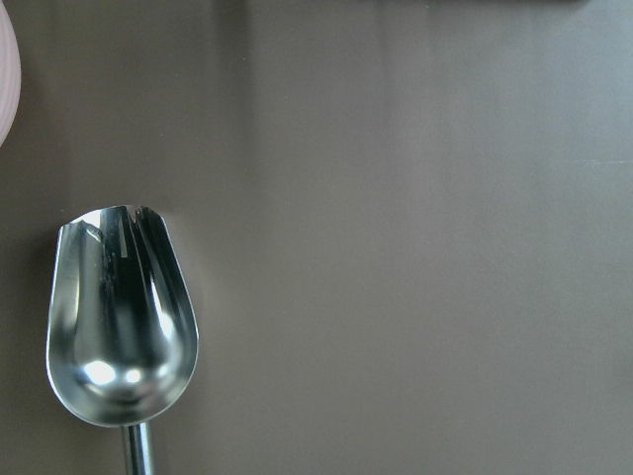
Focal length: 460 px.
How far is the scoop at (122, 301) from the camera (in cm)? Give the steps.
Real size ≈ 14.9 cm
Edge pixels: (122, 206), (122, 427)
Size in pixels = 427 − 206 = 221 px
Depth = focal length × real size / size in pixels = 460 × 14.9 / 221 = 31.0 cm
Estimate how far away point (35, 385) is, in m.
0.332
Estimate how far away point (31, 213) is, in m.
0.327
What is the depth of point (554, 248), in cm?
37.9
